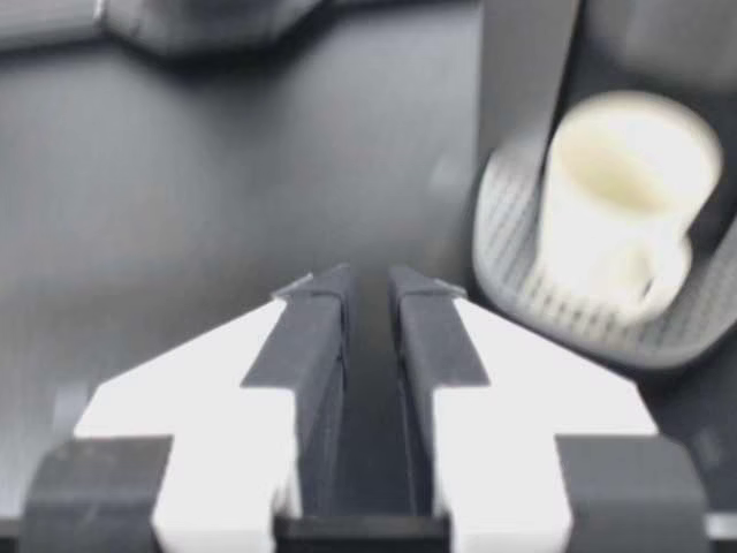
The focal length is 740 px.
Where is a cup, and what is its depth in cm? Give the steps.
Location: (622, 196)
Opposite edges: (586, 310), (656, 96)
Apparent span = sqrt((656 - 586)**2 + (310 - 96)**2) = 225 px
Real span ~ 12.0 cm
Depth = focal length * real span / apparent span = 740 * 12.0 / 225 = 39.5 cm
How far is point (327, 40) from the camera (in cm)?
60.9
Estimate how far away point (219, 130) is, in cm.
56.1
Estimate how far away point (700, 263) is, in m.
0.438
